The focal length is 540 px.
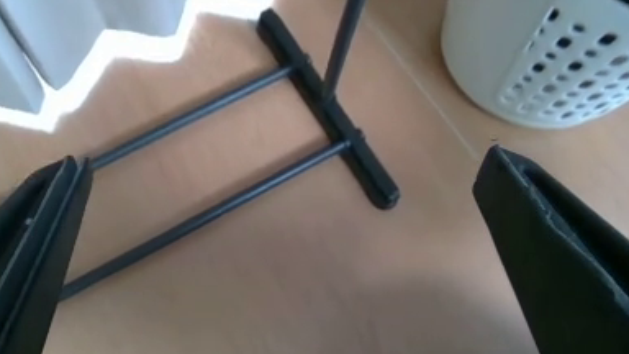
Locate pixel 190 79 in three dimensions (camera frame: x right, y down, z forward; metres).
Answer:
(-0.216, -0.170, 0.918)

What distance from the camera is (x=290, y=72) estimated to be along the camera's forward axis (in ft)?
3.034

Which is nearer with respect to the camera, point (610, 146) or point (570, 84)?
point (570, 84)

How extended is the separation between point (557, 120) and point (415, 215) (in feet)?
0.914

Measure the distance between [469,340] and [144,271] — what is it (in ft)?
1.626

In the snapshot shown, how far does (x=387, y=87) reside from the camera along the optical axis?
37.77 inches

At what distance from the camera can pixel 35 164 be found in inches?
32.31

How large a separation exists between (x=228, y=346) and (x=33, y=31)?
52.6 centimetres

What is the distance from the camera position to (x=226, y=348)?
2.517ft

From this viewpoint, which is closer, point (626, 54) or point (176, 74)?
point (626, 54)

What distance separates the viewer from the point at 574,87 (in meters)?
0.811

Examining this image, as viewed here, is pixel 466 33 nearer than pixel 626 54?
No

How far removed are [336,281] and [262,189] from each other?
0.182m

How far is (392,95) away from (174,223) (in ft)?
1.412

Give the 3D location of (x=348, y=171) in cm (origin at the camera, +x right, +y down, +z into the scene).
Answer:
(5.1, -1.0, 89.4)

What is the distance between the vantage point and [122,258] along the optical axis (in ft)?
2.552

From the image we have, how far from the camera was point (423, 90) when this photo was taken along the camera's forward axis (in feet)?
3.169

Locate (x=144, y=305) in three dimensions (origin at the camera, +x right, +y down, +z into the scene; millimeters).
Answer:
(-254, 192, 772)

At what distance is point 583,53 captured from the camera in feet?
2.421

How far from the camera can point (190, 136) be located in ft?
2.882

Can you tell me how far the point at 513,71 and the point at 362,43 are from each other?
267 millimetres
